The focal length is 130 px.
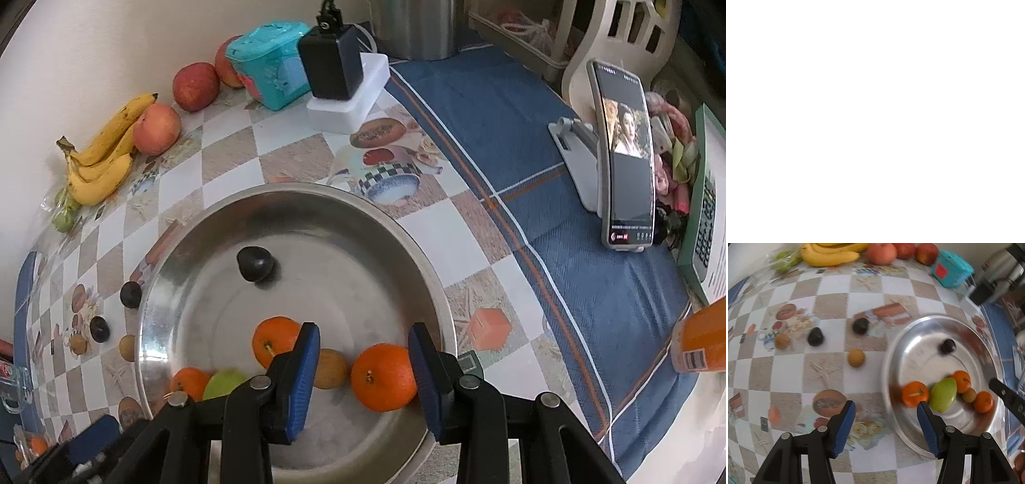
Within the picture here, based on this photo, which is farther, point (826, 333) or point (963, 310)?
point (963, 310)

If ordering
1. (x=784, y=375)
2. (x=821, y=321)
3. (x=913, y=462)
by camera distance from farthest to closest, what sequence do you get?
(x=821, y=321) → (x=784, y=375) → (x=913, y=462)

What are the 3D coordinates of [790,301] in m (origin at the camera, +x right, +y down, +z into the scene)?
(-0.184, -0.133, 0.215)

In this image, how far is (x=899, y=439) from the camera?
0.167m

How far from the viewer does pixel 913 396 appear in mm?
158

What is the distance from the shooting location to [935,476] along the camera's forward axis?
0.146 metres

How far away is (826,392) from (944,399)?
0.164m

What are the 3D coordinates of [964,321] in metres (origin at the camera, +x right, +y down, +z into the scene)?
(0.201, -0.100, 0.245)

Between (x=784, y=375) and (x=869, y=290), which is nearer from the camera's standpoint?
(x=784, y=375)

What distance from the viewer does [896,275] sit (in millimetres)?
259

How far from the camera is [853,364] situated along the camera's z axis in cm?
17.7

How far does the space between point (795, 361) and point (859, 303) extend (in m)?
0.150

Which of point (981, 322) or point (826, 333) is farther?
point (981, 322)

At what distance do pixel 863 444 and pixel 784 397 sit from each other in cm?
13.9

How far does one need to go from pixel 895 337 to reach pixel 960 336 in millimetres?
142

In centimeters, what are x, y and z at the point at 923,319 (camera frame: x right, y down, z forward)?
(7.4, -7.0, 19.1)

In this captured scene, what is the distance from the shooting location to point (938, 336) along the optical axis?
21.8 cm

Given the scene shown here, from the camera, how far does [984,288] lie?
0.181 m

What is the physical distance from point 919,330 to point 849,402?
0.158 meters

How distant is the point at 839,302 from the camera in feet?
0.725

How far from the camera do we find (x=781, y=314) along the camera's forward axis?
20.6 cm

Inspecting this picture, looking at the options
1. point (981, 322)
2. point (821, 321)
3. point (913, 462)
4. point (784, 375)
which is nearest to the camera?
point (913, 462)

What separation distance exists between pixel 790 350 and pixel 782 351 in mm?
17
